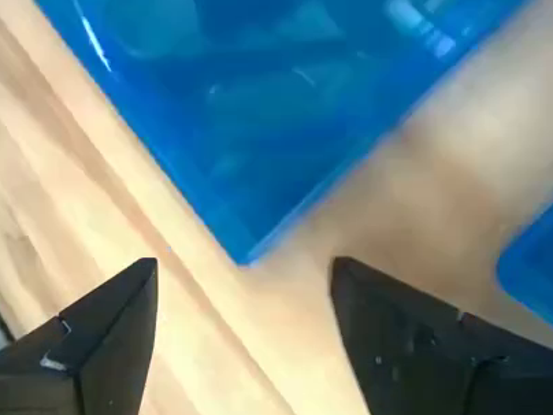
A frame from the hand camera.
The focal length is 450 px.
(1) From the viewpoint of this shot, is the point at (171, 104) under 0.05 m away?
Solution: no
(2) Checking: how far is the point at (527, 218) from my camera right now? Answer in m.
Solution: 0.085 m
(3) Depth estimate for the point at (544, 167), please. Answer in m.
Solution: 0.082 m
